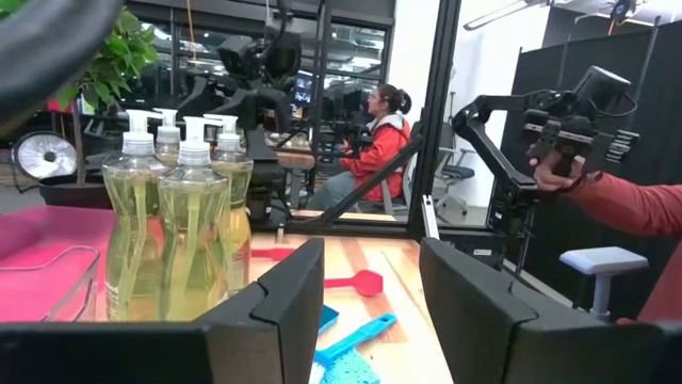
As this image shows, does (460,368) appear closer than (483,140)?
Yes

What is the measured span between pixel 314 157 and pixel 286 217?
4.535 feet

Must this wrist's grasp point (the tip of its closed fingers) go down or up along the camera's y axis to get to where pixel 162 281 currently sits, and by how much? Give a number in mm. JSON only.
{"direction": "down", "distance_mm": 64}

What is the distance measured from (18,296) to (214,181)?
240 millimetres

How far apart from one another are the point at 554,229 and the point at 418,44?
2.924 m

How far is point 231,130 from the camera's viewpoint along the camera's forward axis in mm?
431

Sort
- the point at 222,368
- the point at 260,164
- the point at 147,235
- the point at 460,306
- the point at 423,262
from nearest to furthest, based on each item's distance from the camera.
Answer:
the point at 222,368, the point at 460,306, the point at 423,262, the point at 147,235, the point at 260,164

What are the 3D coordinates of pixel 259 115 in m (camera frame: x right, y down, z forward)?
(-0.128, -0.121, 0.525)

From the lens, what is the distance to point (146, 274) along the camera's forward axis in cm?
33.5

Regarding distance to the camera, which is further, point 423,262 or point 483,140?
point 483,140

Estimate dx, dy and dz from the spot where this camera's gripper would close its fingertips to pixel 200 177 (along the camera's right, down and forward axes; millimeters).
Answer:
(-139, -35, 202)

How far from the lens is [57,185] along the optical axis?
615mm

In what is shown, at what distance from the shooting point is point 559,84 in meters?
2.326

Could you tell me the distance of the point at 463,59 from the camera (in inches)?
166.19

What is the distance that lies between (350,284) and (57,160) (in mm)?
4101

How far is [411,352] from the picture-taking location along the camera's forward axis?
40.6 centimetres

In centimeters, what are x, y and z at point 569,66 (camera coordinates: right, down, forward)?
(149.9, -85.3, 226.5)

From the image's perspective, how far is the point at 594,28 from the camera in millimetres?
4662

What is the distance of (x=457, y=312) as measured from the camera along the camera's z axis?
80 mm

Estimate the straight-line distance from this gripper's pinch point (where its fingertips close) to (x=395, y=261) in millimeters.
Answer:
569

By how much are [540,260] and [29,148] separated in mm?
4693

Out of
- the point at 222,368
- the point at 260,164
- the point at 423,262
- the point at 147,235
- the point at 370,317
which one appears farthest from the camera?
the point at 260,164

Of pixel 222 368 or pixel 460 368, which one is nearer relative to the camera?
pixel 222 368

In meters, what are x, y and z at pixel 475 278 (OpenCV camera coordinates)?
(0.029, 0.018, 0.075)

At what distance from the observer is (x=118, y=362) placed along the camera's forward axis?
0.036 metres

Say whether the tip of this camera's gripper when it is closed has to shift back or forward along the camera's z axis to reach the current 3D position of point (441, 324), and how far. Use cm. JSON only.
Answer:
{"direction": "back", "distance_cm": 2.0}

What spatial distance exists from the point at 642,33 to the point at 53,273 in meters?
2.615
